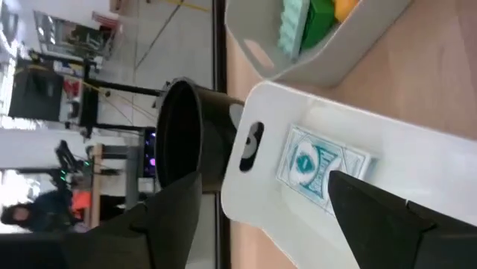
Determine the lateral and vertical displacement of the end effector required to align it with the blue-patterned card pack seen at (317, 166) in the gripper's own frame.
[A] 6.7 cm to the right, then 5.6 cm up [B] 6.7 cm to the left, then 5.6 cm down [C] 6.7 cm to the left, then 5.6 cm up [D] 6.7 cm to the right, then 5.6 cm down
D
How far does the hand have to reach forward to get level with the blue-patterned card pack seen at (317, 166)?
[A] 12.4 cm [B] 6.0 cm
A
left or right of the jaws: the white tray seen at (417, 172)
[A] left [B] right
B
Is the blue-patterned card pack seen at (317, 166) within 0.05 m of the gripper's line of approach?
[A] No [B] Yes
A
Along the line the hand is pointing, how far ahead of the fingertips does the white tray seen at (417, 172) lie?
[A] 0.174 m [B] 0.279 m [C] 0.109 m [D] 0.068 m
D
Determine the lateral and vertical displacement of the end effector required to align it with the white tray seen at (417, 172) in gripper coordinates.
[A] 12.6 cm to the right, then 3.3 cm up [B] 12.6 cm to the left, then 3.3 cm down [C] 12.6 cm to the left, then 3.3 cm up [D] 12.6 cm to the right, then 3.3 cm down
D
